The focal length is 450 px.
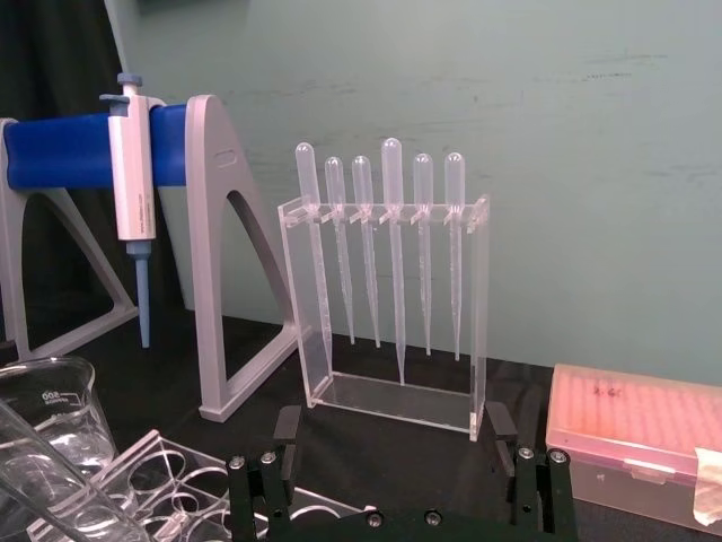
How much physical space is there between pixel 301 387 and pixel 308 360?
0.059m

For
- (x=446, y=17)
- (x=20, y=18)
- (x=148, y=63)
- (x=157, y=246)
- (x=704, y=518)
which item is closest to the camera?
(x=704, y=518)

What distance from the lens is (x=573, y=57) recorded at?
57.8 cm

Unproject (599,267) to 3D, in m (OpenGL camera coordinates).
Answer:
(0.361, 0.008, -0.666)

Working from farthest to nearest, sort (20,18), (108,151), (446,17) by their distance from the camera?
(20,18) → (446,17) → (108,151)

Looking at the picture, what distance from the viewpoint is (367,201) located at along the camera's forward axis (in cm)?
33.5

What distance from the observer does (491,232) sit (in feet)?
2.332

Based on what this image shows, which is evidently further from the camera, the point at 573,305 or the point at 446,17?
the point at 573,305

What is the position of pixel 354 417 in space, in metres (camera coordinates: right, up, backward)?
(-0.005, -0.127, -0.389)

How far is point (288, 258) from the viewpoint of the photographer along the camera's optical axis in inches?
14.05

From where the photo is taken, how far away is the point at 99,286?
0.922 meters

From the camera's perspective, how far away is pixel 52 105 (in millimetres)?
793

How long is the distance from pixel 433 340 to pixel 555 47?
0.507 m

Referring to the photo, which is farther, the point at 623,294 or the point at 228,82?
the point at 228,82

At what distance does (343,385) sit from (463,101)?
460 millimetres

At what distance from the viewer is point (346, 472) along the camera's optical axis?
334 mm

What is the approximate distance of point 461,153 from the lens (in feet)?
2.243

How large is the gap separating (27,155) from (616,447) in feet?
1.917

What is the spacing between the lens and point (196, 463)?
35.1cm

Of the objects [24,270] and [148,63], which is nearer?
[24,270]

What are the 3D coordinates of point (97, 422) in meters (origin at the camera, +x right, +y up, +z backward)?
(-0.168, -0.097, -0.282)

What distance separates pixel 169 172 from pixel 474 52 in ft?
1.520

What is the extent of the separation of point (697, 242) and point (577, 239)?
0.150 metres
